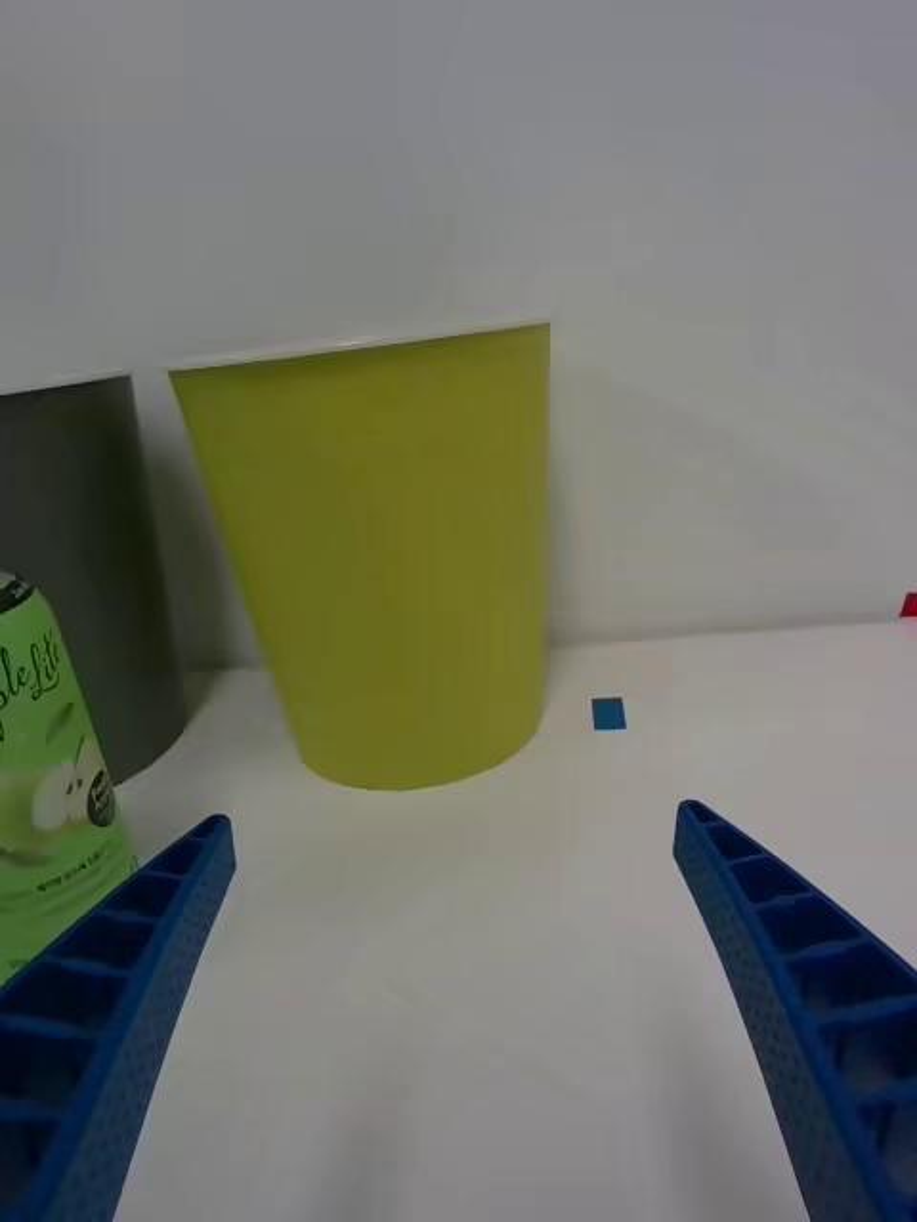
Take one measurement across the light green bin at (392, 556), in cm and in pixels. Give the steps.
True span ~ 16.9 cm
Edges: (238, 583), (549, 547)
Span in pixels = sqrt((549 - 238)**2 + (583 - 547)**2) = 313 px
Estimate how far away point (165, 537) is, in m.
0.546
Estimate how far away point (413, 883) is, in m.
0.343
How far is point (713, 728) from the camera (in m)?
0.436
